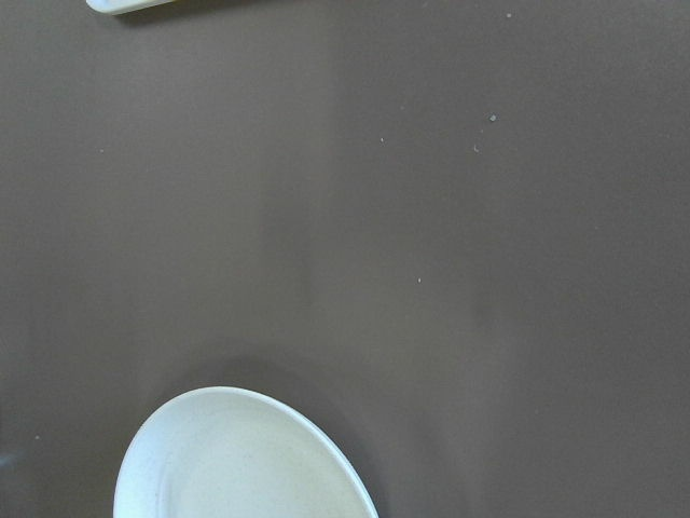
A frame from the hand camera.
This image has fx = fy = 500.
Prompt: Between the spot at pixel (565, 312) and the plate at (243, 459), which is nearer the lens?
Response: Between the spot at pixel (565, 312) and the plate at (243, 459), the nearer to the camera turns out to be the spot at pixel (565, 312).

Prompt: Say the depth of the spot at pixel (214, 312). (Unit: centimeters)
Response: The depth of the spot at pixel (214, 312) is 33.3cm.

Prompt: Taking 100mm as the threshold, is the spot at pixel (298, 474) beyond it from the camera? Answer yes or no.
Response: yes

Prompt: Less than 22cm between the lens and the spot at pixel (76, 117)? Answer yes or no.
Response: no

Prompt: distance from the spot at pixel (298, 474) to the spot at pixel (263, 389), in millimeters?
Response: Measured in 3D, the distance from the spot at pixel (298, 474) to the spot at pixel (263, 389) is 55mm.

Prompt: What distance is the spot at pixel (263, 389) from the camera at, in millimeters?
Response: The spot at pixel (263, 389) appears at a camera distance of 317mm.

